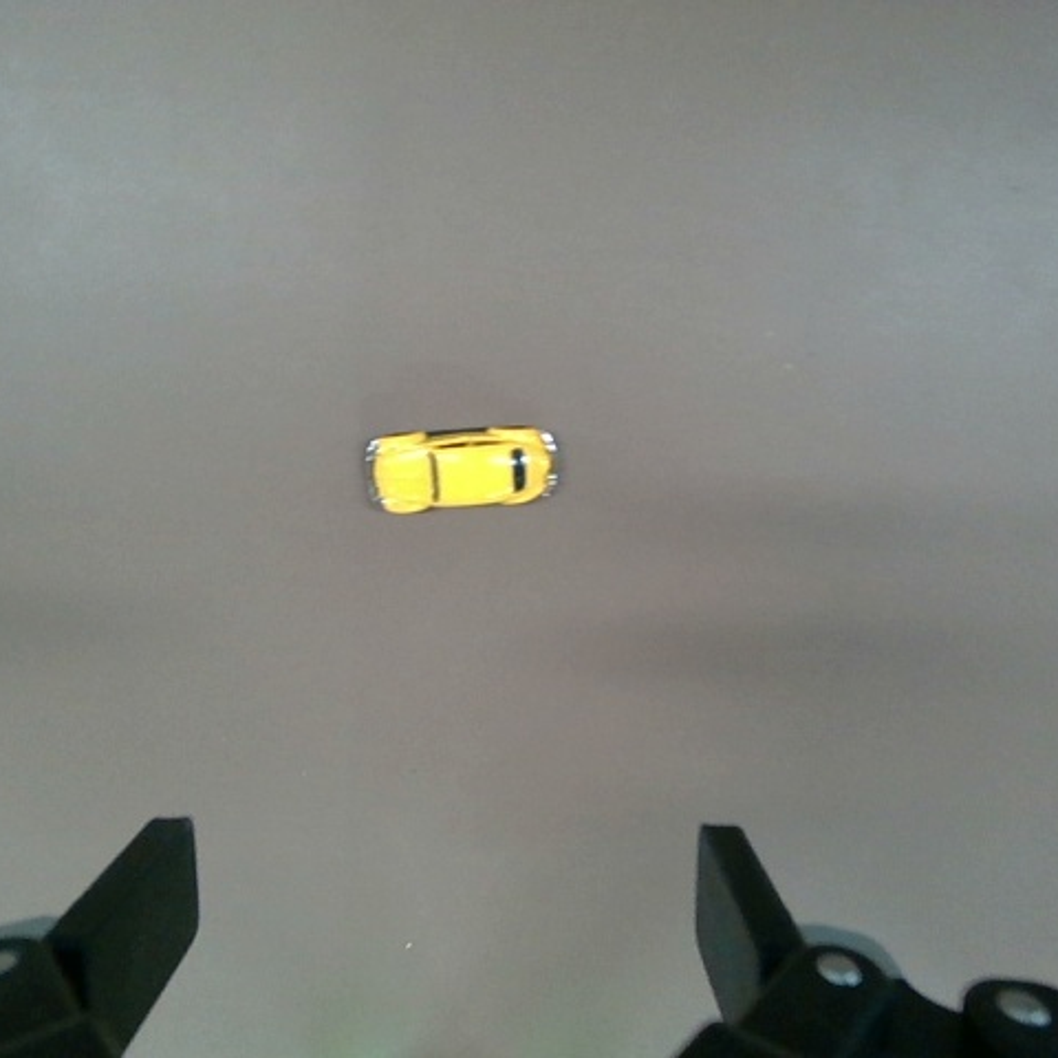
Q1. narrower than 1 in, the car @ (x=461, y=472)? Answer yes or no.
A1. no

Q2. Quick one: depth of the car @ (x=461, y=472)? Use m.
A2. roughly 0.497 m

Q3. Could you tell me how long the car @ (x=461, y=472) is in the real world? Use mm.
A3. roughly 113 mm

